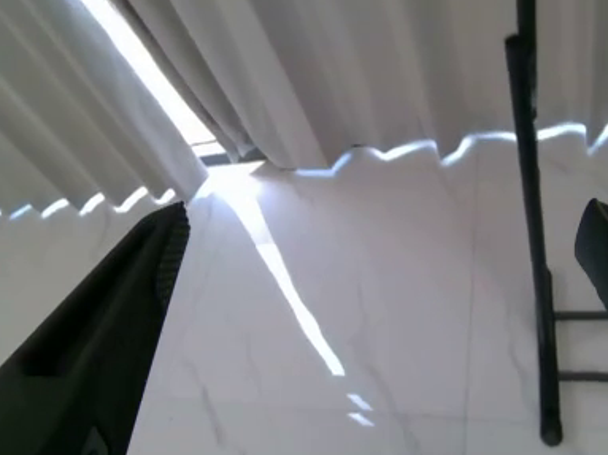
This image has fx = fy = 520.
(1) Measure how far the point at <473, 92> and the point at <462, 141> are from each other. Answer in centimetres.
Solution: Somewhere around 16.2 cm.
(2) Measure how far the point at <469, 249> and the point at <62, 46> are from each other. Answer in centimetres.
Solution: Somewhere around 126.6 cm.
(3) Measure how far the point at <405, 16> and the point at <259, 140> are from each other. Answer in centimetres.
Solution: Somewhere around 63.0 cm.
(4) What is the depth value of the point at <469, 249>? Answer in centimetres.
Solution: Close to 130.9 cm.
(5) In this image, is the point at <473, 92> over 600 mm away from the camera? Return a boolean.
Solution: true
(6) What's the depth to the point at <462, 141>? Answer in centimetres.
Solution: The point at <462, 141> sits about 154.0 cm away.
